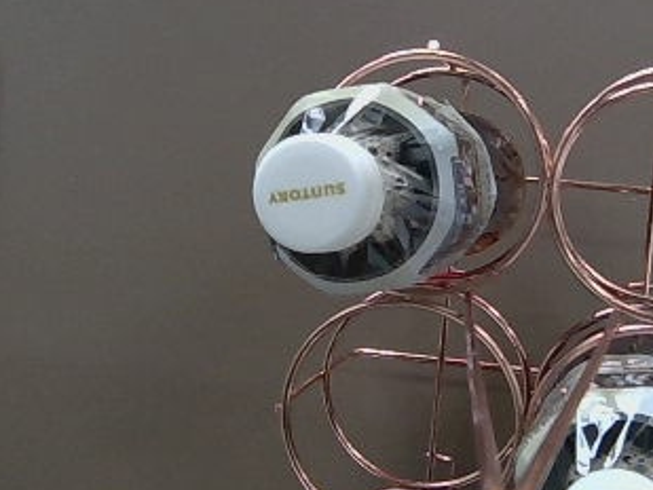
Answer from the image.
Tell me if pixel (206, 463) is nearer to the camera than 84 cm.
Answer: yep
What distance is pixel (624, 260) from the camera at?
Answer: 48.3 cm
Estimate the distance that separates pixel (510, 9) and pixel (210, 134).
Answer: 16.8 cm
